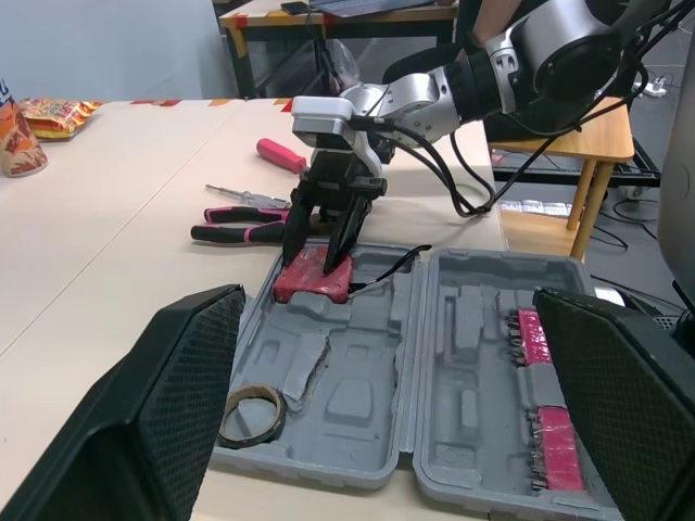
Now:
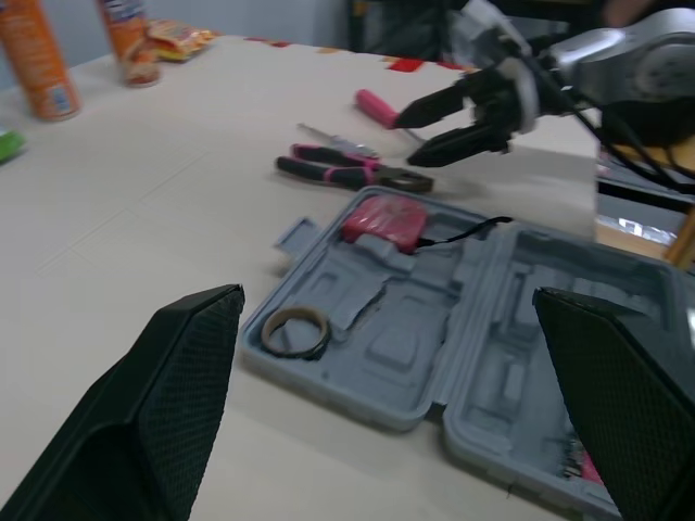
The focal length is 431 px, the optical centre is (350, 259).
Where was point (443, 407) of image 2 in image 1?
[411, 454]
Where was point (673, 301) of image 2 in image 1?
[584, 291]
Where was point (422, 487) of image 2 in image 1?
out of view
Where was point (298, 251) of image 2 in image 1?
hidden
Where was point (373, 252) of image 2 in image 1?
[309, 309]
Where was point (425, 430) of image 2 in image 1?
[397, 479]
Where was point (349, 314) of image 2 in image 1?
[300, 380]
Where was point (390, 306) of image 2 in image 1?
[337, 361]
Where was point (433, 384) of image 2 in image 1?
[397, 433]
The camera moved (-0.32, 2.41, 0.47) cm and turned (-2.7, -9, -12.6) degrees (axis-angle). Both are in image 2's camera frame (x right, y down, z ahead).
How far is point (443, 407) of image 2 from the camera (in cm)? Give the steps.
Same point in image 1: (411, 454)
Lens distortion: small
With the camera's turn undone = (411, 454) rotated by (2.7, 9, 12.6) degrees = (437, 451)
Shift in y = 451 - 407 = 44 px
Pixels from centre = 451 - 259 = 192 px
Depth = (focal length * move down - pixels from centre * move ahead) / shift = (431 * 2.41 - 192 * 0.47) / 44 = (1038.71 - 90.24) / 44 = 948.47 / 44 = 21.6 cm
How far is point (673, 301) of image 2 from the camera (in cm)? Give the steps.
Same point in image 1: (584, 291)
Lens distortion: small
With the camera's turn undone = (584, 291) rotated by (2.7, 9, 12.6) degrees = (666, 336)
Shift in y = 336 - 301 = 35 px
Pixels from centre = 336 - 259 = 77 px
Depth = (focal length * move down - pixels from centre * move ahead) / shift = (431 * 2.41 - 77 * 0.47) / 35 = (1038.71 - 36.19) / 35 = 1002.52 / 35 = 28.6 cm
